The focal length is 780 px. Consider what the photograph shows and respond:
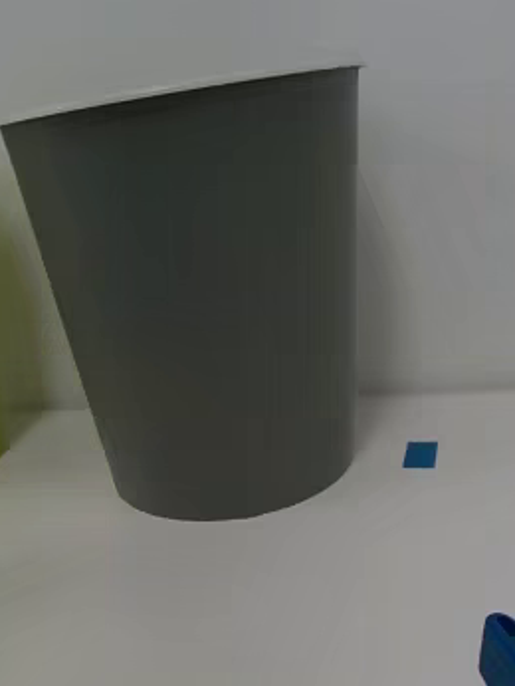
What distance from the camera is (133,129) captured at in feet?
1.169

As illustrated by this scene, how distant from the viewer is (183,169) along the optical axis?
1.196ft

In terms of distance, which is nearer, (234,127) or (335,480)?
(234,127)

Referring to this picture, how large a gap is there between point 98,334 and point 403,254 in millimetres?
239

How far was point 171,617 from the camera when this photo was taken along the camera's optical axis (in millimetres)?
355

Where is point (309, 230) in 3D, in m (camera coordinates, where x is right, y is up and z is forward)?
(0.026, 0.055, 0.402)

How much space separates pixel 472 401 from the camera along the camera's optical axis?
1.828 feet

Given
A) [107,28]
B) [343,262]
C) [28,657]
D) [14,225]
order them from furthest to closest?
[14,225] → [107,28] → [343,262] → [28,657]

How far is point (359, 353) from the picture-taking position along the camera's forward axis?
1.922 feet

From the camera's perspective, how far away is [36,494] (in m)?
0.497

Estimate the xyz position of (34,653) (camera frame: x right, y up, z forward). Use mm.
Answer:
(-102, -143, 339)

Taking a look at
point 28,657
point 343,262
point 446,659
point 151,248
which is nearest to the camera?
point 446,659

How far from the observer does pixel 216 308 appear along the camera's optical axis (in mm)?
394

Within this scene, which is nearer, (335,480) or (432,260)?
(335,480)

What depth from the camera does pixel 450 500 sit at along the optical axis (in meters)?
0.428

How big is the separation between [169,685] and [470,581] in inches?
5.74

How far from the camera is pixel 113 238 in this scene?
0.381m

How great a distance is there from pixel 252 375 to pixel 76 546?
0.141m

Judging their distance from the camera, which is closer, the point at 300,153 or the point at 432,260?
the point at 300,153

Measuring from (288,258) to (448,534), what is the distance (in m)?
0.162

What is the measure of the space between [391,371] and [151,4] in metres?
0.301

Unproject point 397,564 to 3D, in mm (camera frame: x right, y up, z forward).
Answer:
(68, -108, 376)

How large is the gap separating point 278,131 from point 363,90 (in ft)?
0.571
